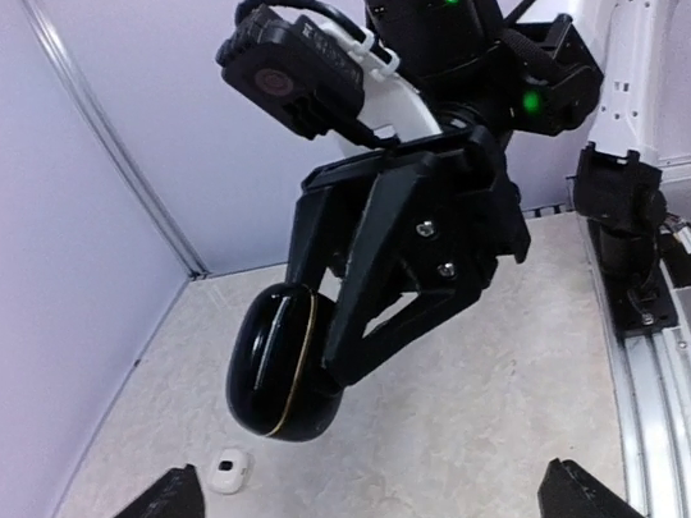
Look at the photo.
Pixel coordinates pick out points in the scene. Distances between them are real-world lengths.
point [124, 498] distance from point [316, 7]: 588 mm
point [316, 7] distance from viewpoint: 151 mm
camera depth of point [124, 498]: 480 mm
depth of point [449, 297]: 177 mm
